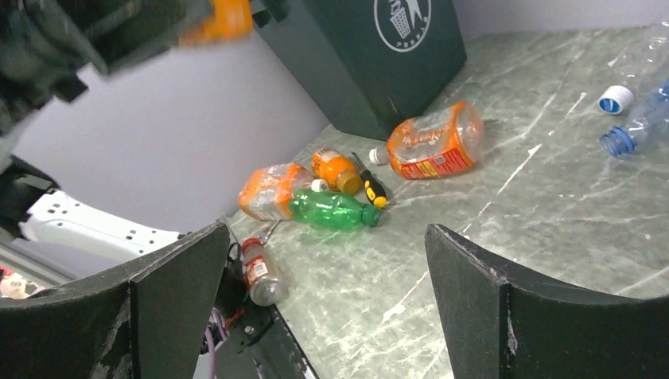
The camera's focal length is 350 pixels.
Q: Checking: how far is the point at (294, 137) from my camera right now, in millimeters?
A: Roughly 863mm
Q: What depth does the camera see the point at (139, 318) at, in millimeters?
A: Roughly 85mm
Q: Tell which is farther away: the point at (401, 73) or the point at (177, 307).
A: The point at (401, 73)
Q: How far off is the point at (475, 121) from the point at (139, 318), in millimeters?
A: Roughly 527mm
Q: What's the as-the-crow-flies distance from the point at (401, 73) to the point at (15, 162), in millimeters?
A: Roughly 575mm
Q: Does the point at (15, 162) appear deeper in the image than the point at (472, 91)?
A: No
